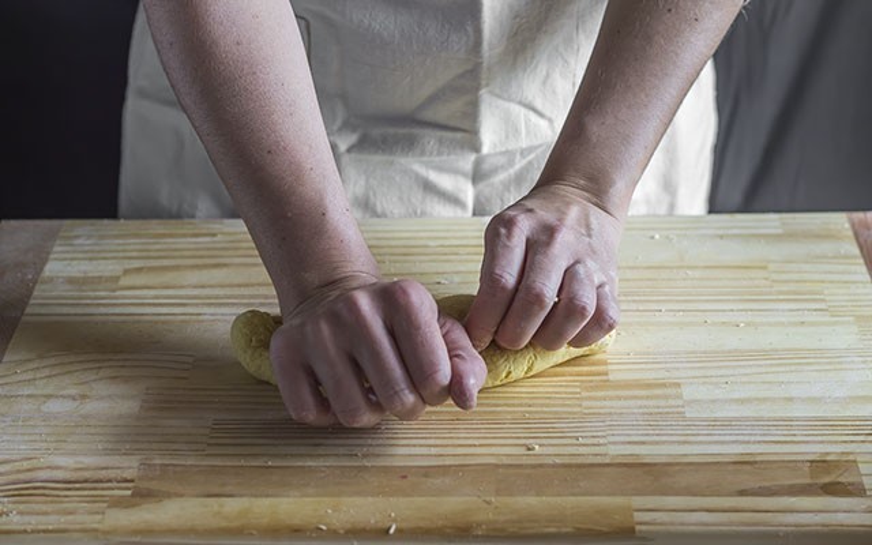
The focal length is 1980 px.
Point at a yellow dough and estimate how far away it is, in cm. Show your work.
Location: (454, 307)
Edge pixels: (230, 339), (604, 350)
Apparent span = sqrt((604 - 230)^2 + (350 - 339)^2) = 374 px
Real span: about 19.5 cm
Distance from the camera = focal length * real span / apparent span = 1980 * 19.5 / 374 = 103.2 cm
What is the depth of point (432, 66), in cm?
116.4
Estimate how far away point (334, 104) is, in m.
1.193
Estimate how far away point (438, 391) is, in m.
0.969
